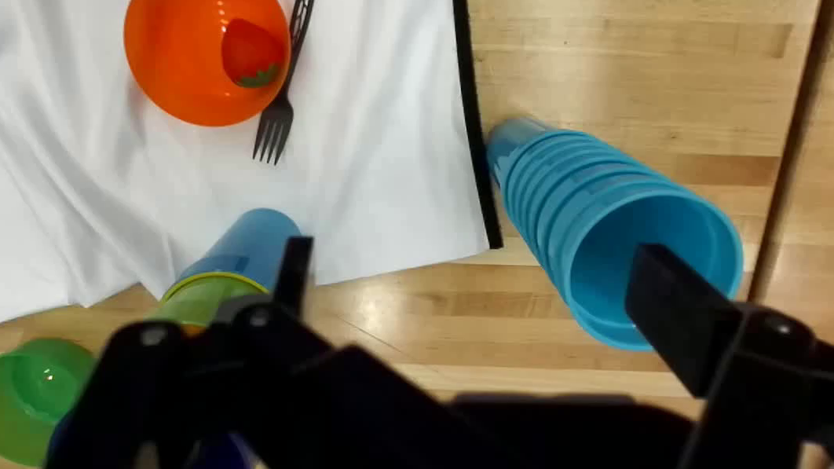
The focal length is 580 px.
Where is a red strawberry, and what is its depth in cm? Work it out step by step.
Location: (247, 48)
Endpoints: (221, 45), (280, 67)
Span in pixels = sqrt((280 - 221)^2 + (67 - 45)^2) = 63 px
Actual span ≈ 4.5 cm
Distance = focal length * actual span / span in pixels = 580 * 4.5 / 63 = 41.4 cm
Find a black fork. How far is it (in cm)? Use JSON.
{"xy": [276, 118], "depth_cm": 46.5}
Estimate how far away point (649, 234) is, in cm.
31.1
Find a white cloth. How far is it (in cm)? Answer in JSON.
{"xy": [385, 76], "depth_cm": 45.4}
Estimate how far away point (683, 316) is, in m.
0.13
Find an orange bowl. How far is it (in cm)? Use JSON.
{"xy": [181, 36], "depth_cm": 44.0}
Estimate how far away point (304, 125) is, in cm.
46.9
